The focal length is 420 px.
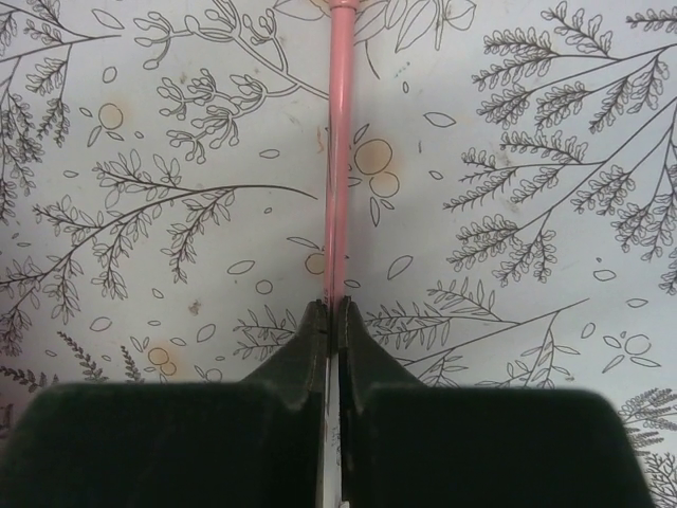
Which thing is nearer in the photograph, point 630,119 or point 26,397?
point 630,119

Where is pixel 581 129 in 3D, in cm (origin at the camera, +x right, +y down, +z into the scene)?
(7.6, -4.0, 12.9)

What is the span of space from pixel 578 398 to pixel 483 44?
0.404ft

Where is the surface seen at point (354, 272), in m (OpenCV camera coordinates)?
(0.006, 0.005, 0.150)

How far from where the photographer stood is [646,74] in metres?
0.12

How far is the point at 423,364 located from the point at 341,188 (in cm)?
7.3

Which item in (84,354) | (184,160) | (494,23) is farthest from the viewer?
(84,354)

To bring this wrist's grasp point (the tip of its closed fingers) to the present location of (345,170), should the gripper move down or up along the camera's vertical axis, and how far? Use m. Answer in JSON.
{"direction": "up", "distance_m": 0.048}

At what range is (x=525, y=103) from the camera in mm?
129

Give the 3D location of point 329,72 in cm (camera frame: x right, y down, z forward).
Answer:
(-0.3, -6.0, 13.3)

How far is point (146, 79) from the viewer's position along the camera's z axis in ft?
0.46

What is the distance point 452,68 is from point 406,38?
0.055ft

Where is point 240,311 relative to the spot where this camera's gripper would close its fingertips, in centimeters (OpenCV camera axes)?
(-3.6, 0.1, 1.0)

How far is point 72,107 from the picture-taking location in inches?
5.77

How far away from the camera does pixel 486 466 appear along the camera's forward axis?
0.03 meters

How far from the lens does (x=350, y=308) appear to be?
13.5cm

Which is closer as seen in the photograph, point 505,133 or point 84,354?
point 505,133

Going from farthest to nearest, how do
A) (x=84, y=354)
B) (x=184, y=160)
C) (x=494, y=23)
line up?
(x=84, y=354) > (x=184, y=160) > (x=494, y=23)

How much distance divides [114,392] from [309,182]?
116mm

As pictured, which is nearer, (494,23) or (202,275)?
(494,23)

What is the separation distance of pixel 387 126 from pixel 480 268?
0.190 feet

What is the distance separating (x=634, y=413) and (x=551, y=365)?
36 mm

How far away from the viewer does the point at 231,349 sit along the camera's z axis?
16.4cm

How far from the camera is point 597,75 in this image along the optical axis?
12.5cm

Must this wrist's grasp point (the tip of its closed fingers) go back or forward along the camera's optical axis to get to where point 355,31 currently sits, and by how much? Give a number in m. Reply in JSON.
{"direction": "back", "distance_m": 0.020}

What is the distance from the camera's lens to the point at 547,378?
152 millimetres

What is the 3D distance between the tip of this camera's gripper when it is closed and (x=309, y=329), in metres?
0.04
